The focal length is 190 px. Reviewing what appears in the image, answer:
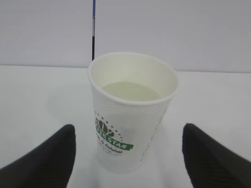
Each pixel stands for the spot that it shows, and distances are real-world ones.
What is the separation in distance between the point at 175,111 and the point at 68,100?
217 millimetres

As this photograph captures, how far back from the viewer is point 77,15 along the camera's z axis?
40.1cm

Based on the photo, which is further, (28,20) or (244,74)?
(244,74)

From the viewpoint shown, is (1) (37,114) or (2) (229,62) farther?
(2) (229,62)

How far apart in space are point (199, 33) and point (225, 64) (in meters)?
0.134

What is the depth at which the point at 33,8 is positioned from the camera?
0.381 metres

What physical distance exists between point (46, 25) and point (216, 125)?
39.5cm

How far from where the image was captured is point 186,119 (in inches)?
15.21

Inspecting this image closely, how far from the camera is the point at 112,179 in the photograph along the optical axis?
246 millimetres

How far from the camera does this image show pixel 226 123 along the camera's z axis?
38.0 centimetres

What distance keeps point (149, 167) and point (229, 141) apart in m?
0.159

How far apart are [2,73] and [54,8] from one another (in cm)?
16.2

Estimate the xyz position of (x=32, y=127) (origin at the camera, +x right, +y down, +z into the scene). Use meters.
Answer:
(-0.140, 0.057, 0.287)

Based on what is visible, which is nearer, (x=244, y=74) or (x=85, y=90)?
(x=85, y=90)

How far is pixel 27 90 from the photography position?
0.355 m

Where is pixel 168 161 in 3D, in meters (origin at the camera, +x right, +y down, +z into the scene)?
(0.062, 0.110, 0.292)

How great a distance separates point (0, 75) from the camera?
0.371m

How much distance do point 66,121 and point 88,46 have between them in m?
0.199

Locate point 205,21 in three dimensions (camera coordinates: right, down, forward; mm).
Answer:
(184, -157, 452)

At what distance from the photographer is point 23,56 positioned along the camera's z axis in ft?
1.423

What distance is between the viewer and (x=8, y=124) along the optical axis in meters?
0.281
